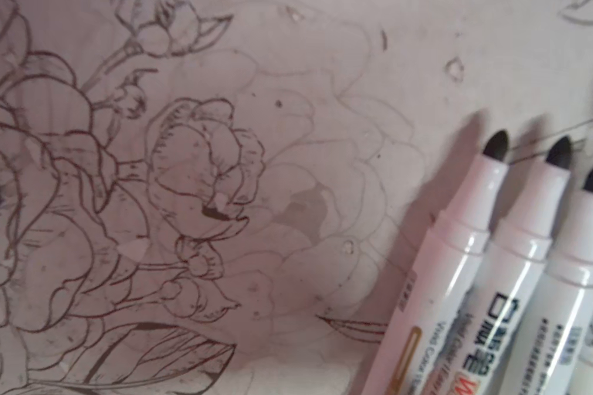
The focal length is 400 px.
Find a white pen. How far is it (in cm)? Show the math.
Position in the image: (451, 251)
Opposite edges: (383, 337), (435, 360)
Apparent size = sqrt((435 - 383)^2 + (360 - 337)^2) = 57 px
Actual size: about 1.4 cm
Depth = focal length * actual size / apparent size = 400 * 1.4 / 57 = 9.8 cm
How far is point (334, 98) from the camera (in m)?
0.088
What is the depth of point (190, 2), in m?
0.083
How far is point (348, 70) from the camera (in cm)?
8.7
